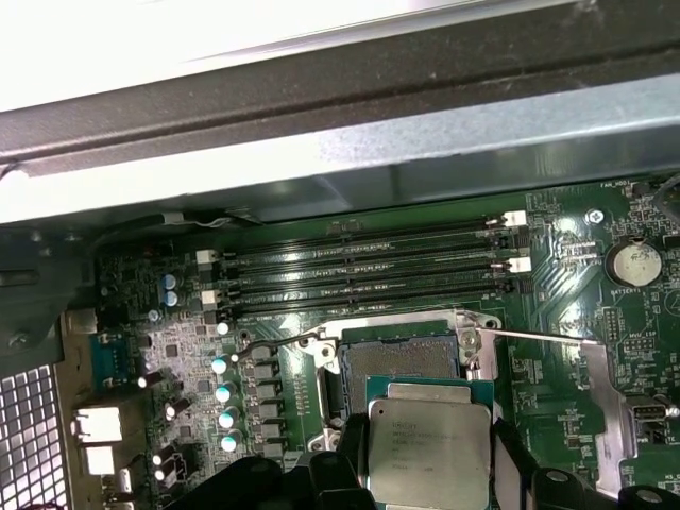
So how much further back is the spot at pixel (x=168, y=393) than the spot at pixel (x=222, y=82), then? 167 mm
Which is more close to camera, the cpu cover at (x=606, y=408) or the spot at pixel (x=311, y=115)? the spot at pixel (x=311, y=115)
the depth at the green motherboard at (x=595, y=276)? 197 mm
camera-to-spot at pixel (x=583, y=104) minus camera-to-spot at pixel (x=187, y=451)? -171 mm
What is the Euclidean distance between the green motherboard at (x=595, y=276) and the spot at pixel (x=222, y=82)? 196 mm
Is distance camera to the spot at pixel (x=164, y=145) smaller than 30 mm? no
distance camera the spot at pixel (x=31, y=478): 185 mm
